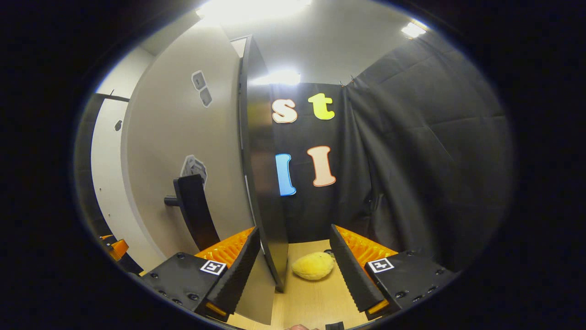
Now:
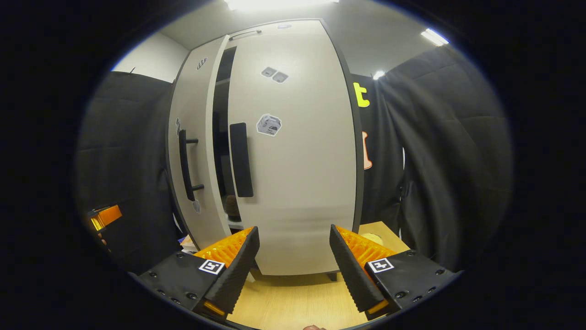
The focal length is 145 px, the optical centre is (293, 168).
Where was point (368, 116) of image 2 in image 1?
[332, 129]
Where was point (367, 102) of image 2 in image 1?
[332, 114]
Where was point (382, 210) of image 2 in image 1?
[350, 223]
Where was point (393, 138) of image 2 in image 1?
[359, 151]
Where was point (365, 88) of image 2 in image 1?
[331, 98]
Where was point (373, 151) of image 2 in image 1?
[338, 165]
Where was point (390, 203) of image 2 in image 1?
[358, 217]
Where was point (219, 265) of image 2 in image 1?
on the gripper
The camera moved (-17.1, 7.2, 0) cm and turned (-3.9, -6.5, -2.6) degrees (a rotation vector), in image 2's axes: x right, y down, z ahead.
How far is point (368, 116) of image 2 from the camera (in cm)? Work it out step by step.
Same point in image 1: (332, 129)
Lens distortion: too large to triangulate
Depth ≈ 101.2 cm
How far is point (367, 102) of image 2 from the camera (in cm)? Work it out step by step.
Same point in image 1: (332, 114)
Lens distortion: too large to triangulate
Depth ≈ 102.3 cm
